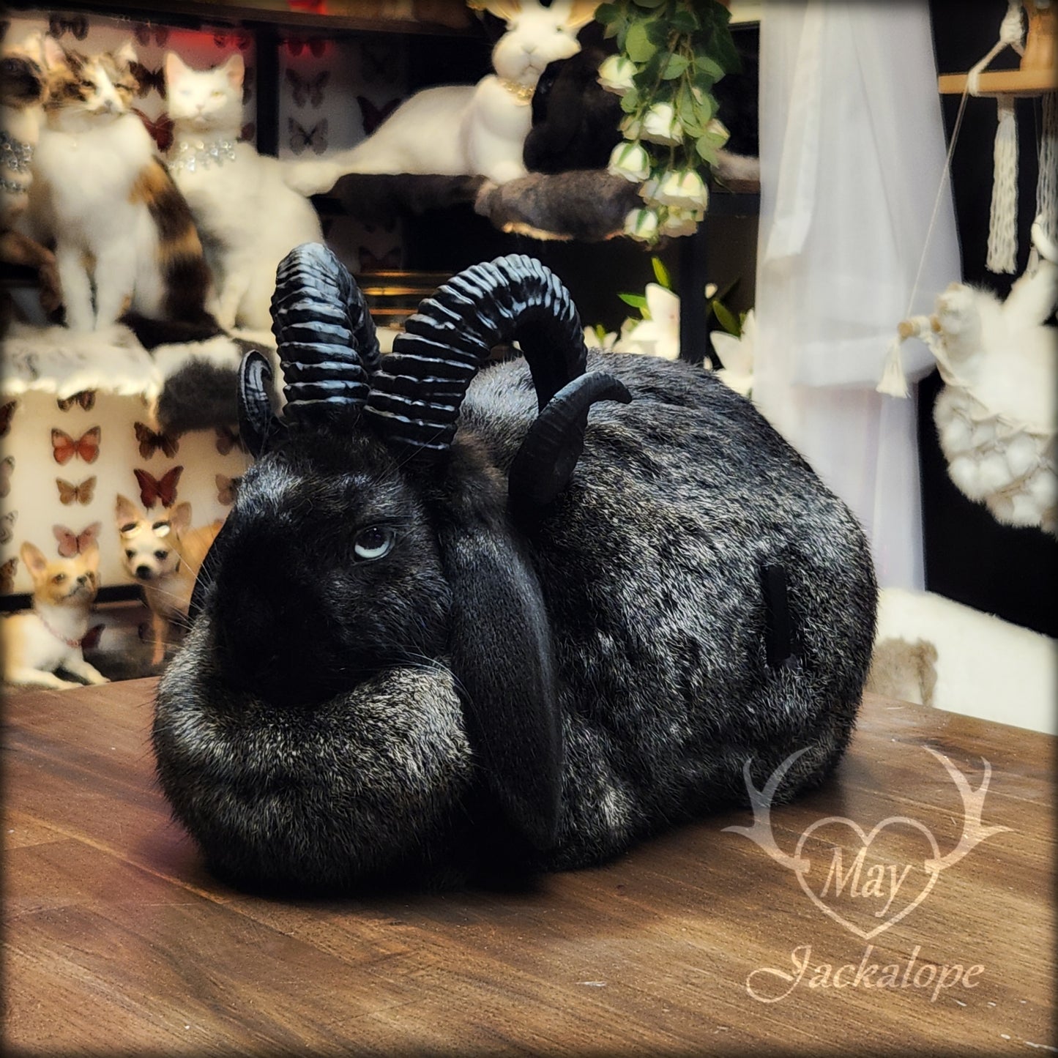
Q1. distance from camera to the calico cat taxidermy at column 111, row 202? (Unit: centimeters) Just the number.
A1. 209.7

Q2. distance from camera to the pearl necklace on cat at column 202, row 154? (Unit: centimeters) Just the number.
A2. 218.0

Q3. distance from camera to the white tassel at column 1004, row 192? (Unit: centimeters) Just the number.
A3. 184.4

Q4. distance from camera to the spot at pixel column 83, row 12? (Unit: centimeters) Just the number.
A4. 209.4

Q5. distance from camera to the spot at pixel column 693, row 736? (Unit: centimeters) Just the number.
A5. 141.3

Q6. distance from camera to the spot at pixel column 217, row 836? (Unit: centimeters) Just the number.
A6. 133.7

